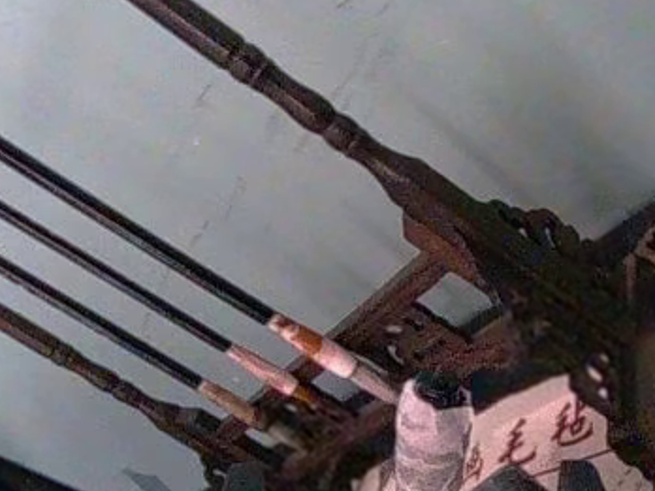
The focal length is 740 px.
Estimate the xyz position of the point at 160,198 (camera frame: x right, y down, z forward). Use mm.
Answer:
(-111, -31, 505)

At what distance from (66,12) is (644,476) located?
0.37m

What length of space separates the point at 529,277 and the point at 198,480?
2.235ft

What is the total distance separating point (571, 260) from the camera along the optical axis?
11.71 inches

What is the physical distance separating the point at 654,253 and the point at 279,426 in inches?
8.32

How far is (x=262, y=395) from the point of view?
1.288 ft

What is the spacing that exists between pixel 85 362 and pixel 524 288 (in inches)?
10.73

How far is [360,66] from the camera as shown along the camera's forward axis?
37.8 centimetres

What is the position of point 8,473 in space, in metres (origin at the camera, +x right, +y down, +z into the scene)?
(-0.418, 0.300, 0.997)

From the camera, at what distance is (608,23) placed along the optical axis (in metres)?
0.32

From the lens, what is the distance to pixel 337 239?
482mm

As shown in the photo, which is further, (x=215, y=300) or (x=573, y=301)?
(x=215, y=300)

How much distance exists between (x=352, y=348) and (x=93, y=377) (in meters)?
0.18

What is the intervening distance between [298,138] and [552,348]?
0.707ft

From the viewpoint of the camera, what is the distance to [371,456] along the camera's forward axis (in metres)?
0.49

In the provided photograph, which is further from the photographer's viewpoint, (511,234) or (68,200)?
(68,200)

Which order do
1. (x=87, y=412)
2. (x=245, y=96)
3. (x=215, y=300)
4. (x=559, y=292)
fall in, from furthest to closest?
(x=87, y=412)
(x=215, y=300)
(x=245, y=96)
(x=559, y=292)

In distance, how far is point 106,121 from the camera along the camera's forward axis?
1.538ft

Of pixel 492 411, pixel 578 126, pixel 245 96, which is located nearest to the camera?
pixel 578 126

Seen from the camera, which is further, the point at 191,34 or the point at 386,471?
the point at 386,471

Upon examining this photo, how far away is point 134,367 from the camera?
2.313 feet

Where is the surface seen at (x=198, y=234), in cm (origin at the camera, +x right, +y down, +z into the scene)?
(-8.9, -0.8, 52.2)

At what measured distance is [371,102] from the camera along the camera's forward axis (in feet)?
1.29
